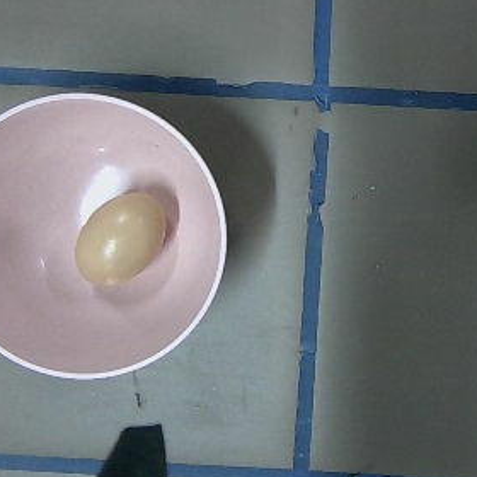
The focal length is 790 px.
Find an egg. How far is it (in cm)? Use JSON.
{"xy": [121, 235], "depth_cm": 43.7}
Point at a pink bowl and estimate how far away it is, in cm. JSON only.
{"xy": [26, 183], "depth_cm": 45.4}
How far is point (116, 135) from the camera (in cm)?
45.0
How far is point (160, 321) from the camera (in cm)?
44.5
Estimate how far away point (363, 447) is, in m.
0.48
